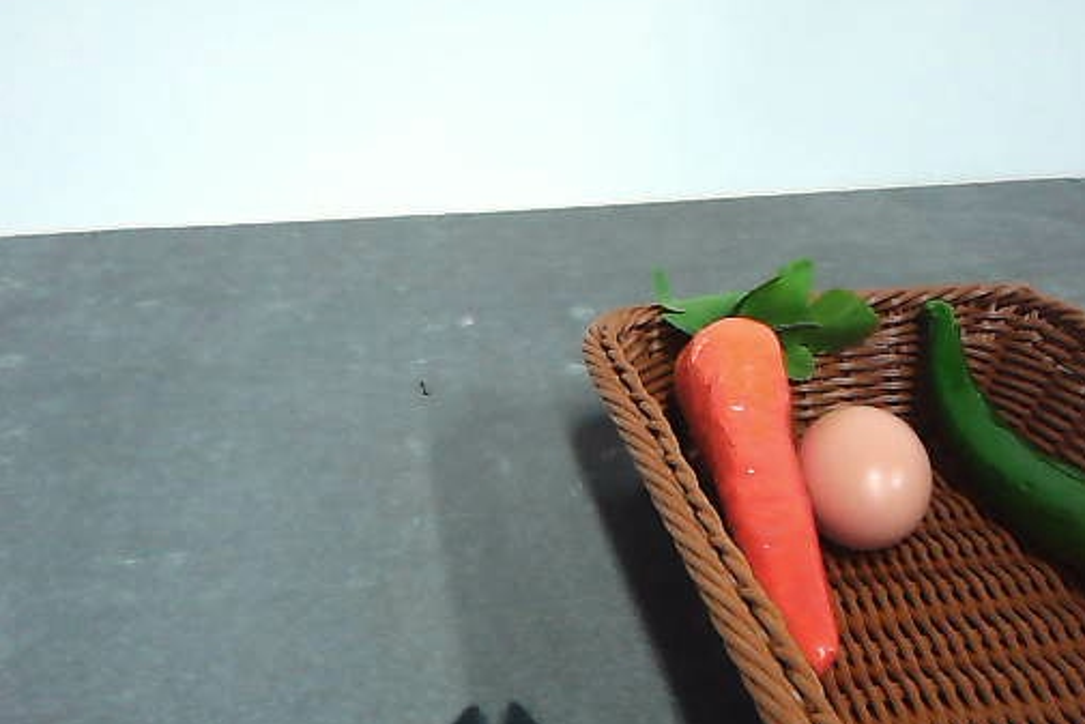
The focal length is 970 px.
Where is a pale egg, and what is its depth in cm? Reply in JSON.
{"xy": [864, 478], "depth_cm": 31.7}
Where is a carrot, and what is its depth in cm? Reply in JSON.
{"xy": [759, 465], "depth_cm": 31.8}
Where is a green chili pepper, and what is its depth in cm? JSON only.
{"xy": [1051, 497], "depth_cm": 32.0}
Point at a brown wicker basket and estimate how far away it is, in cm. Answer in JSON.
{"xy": [995, 714], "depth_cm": 27.3}
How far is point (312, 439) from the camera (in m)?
0.441
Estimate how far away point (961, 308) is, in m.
0.400
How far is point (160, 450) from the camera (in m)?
0.434
